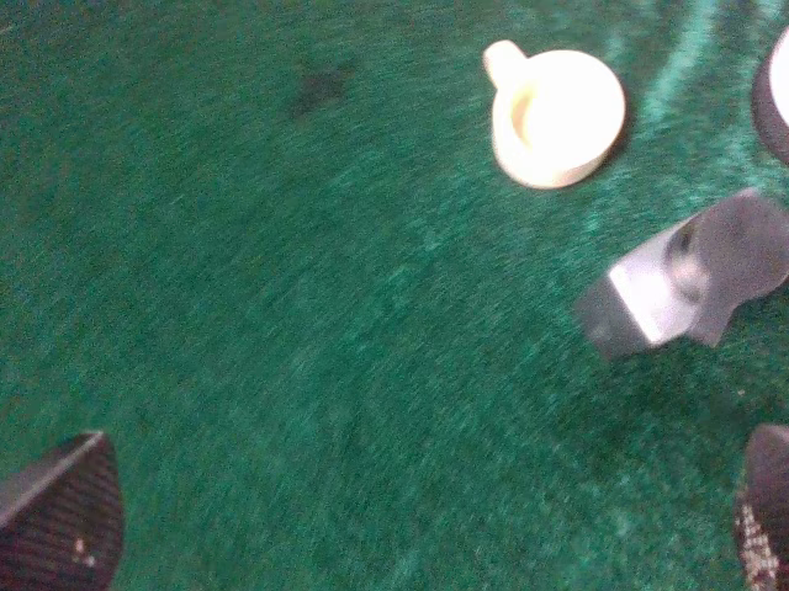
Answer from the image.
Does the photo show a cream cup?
Yes.
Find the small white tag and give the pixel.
No small white tag in this image.
